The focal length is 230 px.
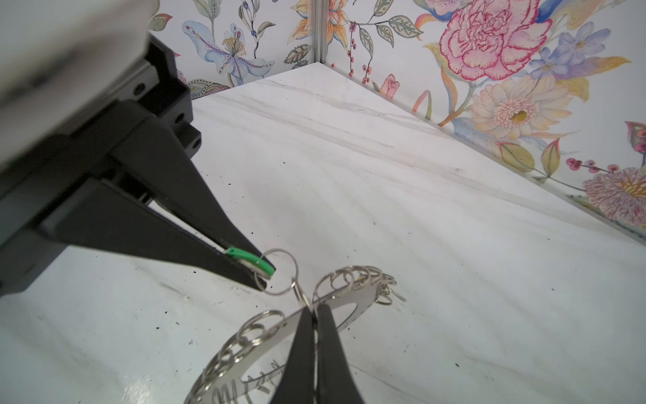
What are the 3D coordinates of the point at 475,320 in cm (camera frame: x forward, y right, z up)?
(25.3, 18.1, -13.6)

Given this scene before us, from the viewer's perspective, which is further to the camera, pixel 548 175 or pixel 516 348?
pixel 548 175

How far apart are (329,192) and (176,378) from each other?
27.4cm

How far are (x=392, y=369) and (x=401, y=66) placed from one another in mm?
561

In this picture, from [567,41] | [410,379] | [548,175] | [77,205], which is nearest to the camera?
[77,205]

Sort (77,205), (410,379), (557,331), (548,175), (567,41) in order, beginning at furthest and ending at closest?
(548,175) → (567,41) → (557,331) → (410,379) → (77,205)

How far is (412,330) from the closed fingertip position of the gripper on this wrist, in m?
0.207

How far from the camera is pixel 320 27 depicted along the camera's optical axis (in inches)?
26.52

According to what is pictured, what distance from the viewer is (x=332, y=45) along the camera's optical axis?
69.1 cm

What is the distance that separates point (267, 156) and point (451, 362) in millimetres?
370

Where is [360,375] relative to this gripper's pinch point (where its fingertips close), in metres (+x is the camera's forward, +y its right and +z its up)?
(0.126, 0.046, -0.118)

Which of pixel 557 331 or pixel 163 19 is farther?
pixel 163 19

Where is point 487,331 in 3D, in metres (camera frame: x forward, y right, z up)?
(0.246, 0.189, -0.144)

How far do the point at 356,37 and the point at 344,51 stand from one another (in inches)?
2.25

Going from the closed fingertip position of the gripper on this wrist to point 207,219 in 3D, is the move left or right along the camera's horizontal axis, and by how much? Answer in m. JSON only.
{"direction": "left", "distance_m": 0.043}

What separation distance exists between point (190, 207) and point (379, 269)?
0.830ft

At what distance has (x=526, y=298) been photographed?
268mm

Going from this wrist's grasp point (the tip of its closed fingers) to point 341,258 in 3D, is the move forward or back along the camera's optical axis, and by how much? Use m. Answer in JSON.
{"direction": "forward", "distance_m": 0.201}

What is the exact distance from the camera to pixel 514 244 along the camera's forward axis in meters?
0.313

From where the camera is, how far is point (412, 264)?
0.293 metres

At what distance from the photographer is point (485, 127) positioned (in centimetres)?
45.1

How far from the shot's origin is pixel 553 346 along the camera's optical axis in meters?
0.238

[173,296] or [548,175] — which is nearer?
[173,296]

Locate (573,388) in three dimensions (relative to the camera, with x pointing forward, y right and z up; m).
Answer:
(0.217, 0.248, -0.178)

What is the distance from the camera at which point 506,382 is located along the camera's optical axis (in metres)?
0.218

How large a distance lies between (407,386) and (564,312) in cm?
20.8

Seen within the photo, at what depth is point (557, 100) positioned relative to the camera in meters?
0.356
